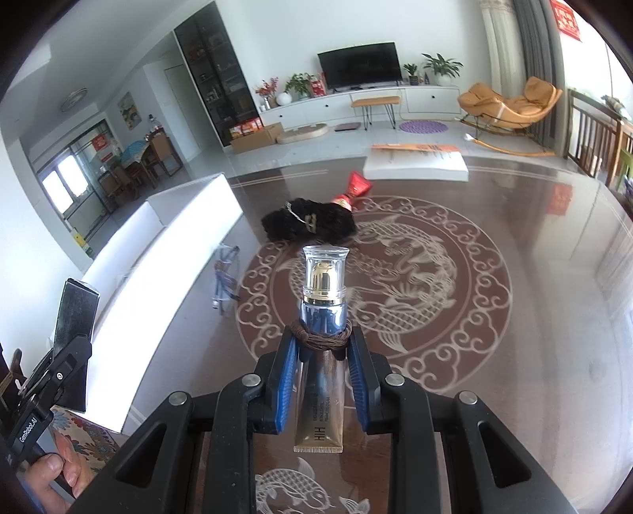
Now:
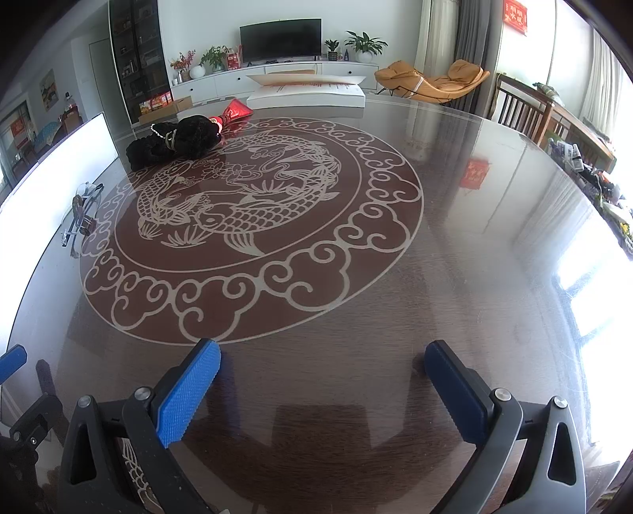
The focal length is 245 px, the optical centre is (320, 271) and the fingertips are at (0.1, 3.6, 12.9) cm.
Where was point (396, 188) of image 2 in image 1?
[494, 293]
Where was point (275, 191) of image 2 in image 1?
[411, 295]
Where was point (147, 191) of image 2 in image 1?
[296, 271]
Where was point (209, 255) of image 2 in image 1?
[369, 347]
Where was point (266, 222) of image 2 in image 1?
[407, 325]
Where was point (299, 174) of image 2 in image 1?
[427, 279]
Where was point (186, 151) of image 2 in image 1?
[327, 236]
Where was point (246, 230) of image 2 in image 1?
[394, 331]
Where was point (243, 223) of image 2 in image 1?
[391, 324]
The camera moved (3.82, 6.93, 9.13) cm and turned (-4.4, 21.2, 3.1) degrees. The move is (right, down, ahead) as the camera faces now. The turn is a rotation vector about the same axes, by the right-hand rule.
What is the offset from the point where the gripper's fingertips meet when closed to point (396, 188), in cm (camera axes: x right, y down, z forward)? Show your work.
Match in image 1: (494, 293)
Lens distortion: too large to triangulate
Estimated depth ≈ 19.6 cm
Right of the camera ≈ 6.6 cm
Down from the camera ≈ -7.2 cm
From the fingertips = (right, down, depth) − fingertips = (6.6, -7.2, 19.6) − (0.1, 3.6, 12.9) = (6.5, -10.8, 6.7) cm
Between the fingers? no
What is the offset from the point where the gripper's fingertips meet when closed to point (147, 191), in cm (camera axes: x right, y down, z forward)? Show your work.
Match in image 1: (296, 271)
Lens distortion: too large to triangulate
Estimated depth ≈ 20.8 cm
Right of the camera ≈ -19.0 cm
Down from the camera ≈ -8.8 cm
From the fingertips = (right, down, depth) − fingertips = (-19.0, -8.8, 20.8) − (0.1, 3.6, 12.9) = (-19.1, -12.4, 7.9) cm
Between the fingers? no
